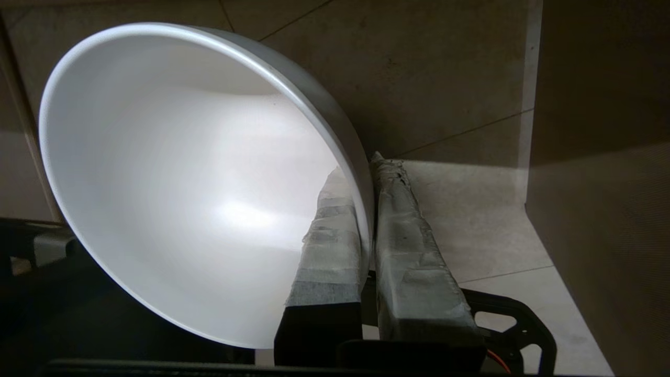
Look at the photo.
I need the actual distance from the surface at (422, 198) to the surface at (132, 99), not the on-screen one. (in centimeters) About 64.5 cm.
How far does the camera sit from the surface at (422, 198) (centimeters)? Around 71.0 cm.
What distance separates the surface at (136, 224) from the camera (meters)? Roughly 0.140 m from the viewpoint.
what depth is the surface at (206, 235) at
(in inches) Approximately 6.0 in.
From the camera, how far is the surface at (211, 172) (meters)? I'd estimate 0.149 m.
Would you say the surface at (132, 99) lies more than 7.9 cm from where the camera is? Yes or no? Yes.
